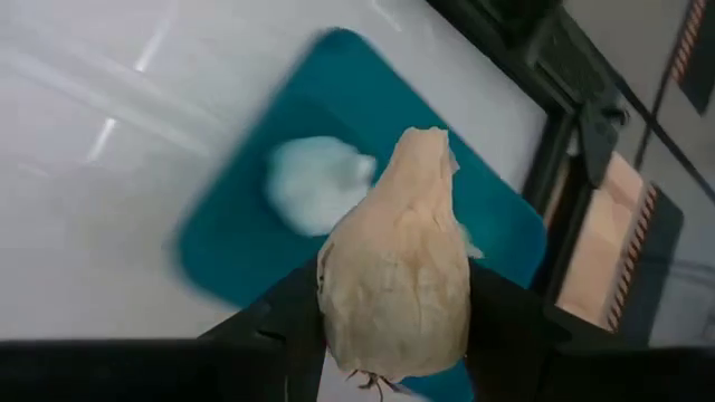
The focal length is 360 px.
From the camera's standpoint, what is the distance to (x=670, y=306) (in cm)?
207.5

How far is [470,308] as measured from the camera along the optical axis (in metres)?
0.085

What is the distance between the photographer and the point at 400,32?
0.241m

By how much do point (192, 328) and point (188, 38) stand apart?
154 millimetres

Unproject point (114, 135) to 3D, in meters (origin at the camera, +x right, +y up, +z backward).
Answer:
(-0.118, 0.032, -0.174)

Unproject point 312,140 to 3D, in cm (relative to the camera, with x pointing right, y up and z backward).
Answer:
(-2.5, 3.4, -19.8)

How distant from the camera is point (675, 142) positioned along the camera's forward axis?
6.494 feet

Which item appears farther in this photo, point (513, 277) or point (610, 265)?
point (610, 265)

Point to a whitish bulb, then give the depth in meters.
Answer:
(321,182), 0.178 meters

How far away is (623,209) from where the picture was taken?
0.383 metres

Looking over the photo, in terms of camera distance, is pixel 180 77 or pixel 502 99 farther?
pixel 502 99

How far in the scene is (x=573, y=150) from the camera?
0.310 meters

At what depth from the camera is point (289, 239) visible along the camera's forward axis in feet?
0.710

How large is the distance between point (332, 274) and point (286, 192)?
4.27 inches

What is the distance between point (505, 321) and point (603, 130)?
32.8cm

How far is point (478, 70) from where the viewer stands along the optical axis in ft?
0.899

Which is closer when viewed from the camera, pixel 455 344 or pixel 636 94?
pixel 455 344

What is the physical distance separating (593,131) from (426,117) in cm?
21.6

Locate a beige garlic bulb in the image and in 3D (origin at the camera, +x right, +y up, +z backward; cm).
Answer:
[396,268], at (0.8, -1.5, -8.0)
